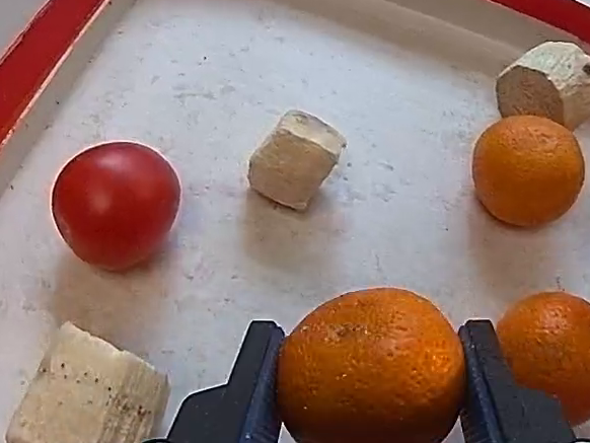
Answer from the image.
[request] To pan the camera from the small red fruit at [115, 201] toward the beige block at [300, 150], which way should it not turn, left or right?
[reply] left
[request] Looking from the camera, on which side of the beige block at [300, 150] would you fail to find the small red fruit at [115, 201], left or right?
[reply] right
